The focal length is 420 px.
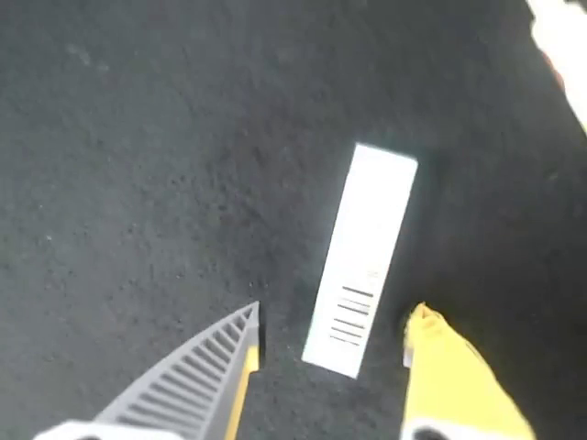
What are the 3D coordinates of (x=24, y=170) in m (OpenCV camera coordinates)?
(-0.102, -0.018, 0.165)

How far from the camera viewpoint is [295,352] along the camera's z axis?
5.92 inches

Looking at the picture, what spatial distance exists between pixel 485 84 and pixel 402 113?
24 mm

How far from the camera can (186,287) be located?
15.6 cm

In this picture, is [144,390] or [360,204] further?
[360,204]

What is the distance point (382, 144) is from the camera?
0.431 ft

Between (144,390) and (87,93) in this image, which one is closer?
(144,390)

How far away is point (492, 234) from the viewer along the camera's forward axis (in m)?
0.129

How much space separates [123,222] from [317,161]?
0.254 ft

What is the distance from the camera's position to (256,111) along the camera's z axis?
0.139 m

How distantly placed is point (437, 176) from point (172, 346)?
0.375ft

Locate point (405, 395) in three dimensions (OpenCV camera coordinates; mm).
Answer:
(42, 62, 143)

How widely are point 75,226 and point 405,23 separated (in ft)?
0.454

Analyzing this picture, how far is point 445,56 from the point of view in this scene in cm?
12.3

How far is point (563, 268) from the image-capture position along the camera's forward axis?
125 mm

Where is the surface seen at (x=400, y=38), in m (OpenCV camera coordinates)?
(0.035, -0.053, 0.125)

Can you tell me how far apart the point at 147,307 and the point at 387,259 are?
0.304 ft

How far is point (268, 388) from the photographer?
0.509 feet

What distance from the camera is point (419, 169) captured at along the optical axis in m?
0.130

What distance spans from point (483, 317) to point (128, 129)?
137 mm

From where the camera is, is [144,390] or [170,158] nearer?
[144,390]
